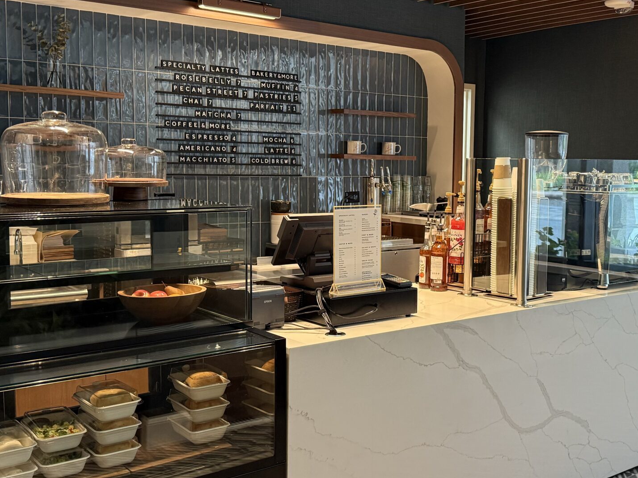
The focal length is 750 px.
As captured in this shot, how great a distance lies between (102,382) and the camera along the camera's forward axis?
7.48 feet

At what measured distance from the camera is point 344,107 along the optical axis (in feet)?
22.5

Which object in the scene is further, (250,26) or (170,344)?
(250,26)

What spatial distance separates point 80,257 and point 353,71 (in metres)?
4.90

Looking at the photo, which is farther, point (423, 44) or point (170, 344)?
point (423, 44)

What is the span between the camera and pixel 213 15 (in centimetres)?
531

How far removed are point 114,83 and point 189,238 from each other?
11.5 ft

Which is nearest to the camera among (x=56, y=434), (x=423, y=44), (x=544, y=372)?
(x=56, y=434)

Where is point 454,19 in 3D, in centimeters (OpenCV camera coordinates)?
(123, -198, 663)

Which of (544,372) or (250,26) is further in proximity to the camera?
(250,26)

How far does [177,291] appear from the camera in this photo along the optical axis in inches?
99.3

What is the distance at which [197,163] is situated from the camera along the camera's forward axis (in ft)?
19.9

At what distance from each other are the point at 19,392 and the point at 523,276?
6.93 feet

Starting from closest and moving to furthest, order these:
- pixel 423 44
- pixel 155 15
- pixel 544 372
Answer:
pixel 544 372, pixel 155 15, pixel 423 44

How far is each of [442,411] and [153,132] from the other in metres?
3.64

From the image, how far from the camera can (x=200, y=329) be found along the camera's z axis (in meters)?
2.57

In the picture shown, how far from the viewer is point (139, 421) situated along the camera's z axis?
2391 millimetres

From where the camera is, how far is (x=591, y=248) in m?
3.68

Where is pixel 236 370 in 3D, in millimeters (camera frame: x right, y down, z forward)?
(-265, 430, 2504)

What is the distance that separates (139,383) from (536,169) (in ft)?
6.45

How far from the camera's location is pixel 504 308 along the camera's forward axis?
326 centimetres

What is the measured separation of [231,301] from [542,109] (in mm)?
5737

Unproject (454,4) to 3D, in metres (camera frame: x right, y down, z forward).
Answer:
(1.19, -2.07, 6.47)
